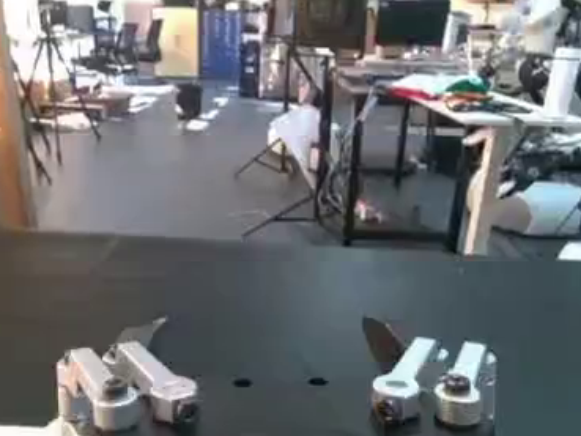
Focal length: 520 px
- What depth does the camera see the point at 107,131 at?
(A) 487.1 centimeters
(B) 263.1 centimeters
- A
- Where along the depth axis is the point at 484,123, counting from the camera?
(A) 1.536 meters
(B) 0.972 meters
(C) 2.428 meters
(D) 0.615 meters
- A
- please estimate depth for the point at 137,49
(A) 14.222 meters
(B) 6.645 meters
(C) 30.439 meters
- B
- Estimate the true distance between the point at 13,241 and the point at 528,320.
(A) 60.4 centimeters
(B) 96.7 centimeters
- A
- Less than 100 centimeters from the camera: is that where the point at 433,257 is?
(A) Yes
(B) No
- A
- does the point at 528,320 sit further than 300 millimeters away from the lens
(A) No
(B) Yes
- B
